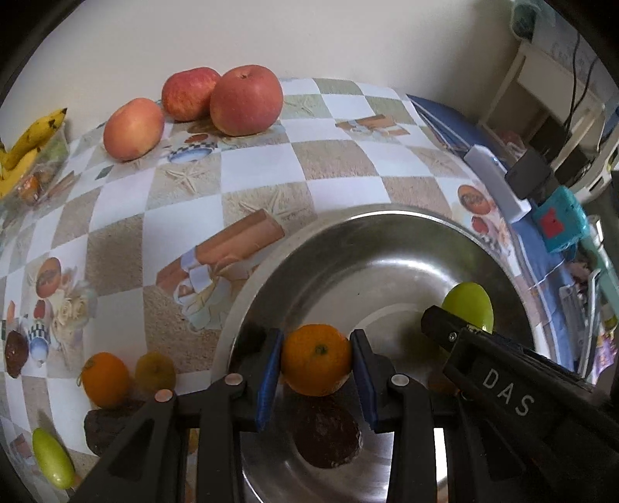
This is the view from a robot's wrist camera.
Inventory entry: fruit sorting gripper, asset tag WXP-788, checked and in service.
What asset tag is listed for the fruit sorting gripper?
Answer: The asset tag listed for the gripper is WXP-788.
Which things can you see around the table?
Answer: There are bananas, several round red, orange, green and brown fruits, a metal bowl, a patterned tablecloth and a black gripper.
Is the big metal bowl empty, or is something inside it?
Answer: The bowl is not empty, as it has some fruit in it.
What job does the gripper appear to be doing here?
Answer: It seems to be moving fruit into or out of a metal bowl.
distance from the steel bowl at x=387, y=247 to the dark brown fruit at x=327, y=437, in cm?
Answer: About 12.5 cm
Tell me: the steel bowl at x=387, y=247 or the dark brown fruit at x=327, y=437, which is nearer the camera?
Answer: The dark brown fruit
